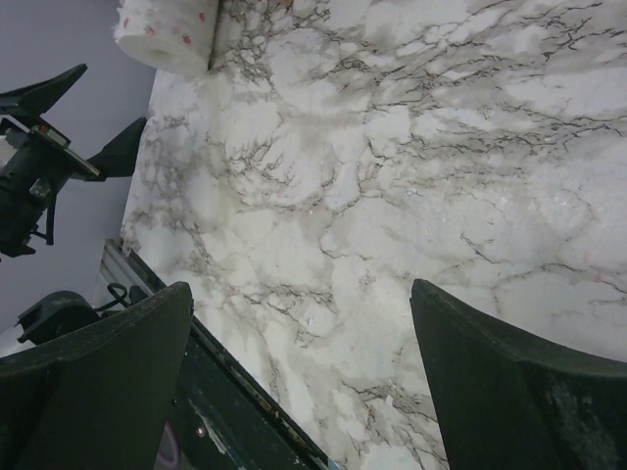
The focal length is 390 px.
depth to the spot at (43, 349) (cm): 8.4
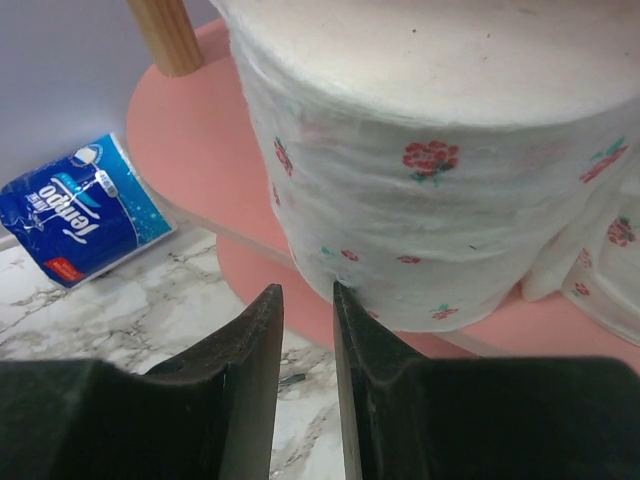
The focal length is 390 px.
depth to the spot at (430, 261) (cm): 12.7
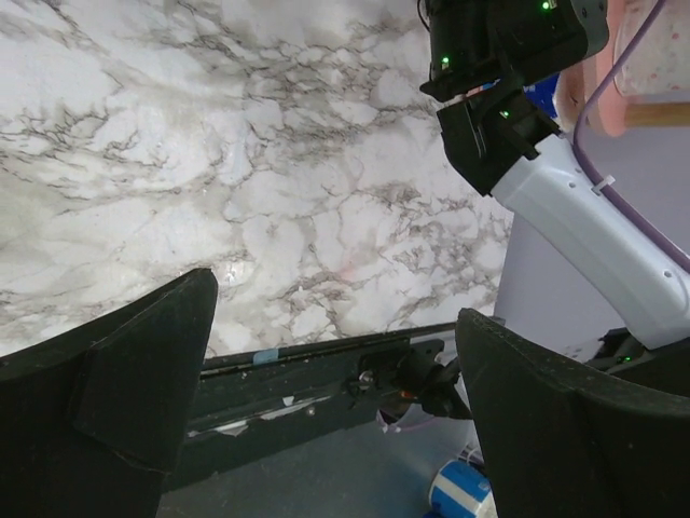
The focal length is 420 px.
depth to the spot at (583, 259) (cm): 33.7
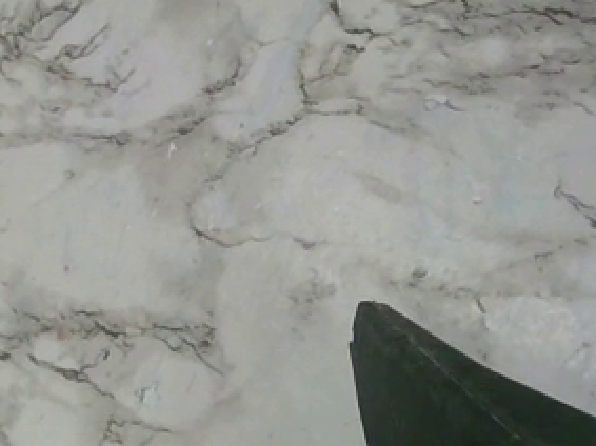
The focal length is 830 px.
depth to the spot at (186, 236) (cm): 30.3
